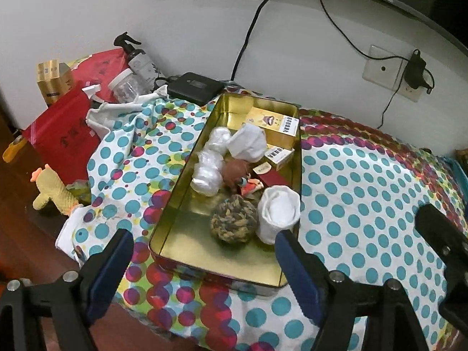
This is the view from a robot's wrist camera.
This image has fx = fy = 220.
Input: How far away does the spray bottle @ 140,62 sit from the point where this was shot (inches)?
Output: I'd estimate 19.4 in.
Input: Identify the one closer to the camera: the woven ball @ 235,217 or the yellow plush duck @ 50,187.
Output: The woven ball is in front.
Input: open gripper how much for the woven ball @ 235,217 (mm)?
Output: My estimate is 53 mm.
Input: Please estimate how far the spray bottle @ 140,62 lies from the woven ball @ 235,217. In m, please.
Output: The distance is about 0.458 m.
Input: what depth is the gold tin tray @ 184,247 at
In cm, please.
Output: Depth: 26.5 cm.
